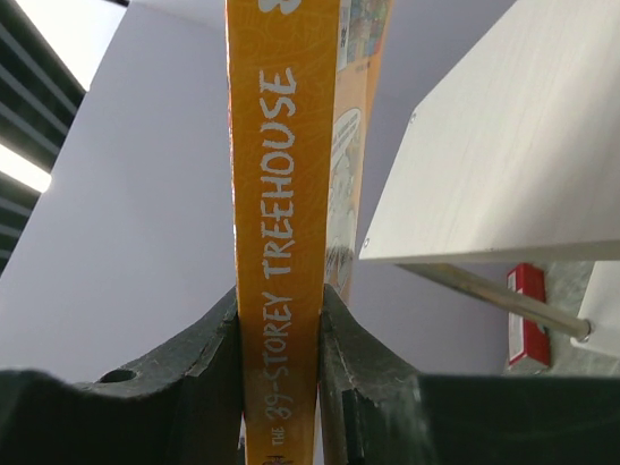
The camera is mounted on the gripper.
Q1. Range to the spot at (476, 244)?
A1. Depth: 0.236 metres.

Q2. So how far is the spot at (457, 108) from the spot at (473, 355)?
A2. It comes to 0.568 metres.

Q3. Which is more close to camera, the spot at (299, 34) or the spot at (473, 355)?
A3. Pretty sure it's the spot at (299, 34).

